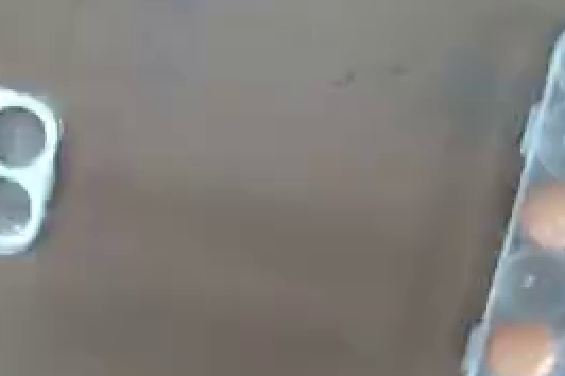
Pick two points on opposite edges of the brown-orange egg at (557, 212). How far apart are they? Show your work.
Physical span ≈ 4.2 cm
Endpoints: (557, 181), (557, 249)
Span in pixels = 249 − 181 = 68 px
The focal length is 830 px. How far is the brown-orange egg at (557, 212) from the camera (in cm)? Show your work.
Distance from the camera = focal length × physical span ÷ span in pixels = 830 × 4.2 ÷ 68 = 51.3 cm
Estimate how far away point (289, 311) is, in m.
0.564
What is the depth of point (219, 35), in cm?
53.6
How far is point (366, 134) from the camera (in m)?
0.542
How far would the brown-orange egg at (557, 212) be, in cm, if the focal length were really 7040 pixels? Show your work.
Distance from the camera = focal length × physical span ÷ span in pixels = 7040 × 4.2 ÷ 68 = 434.8 cm
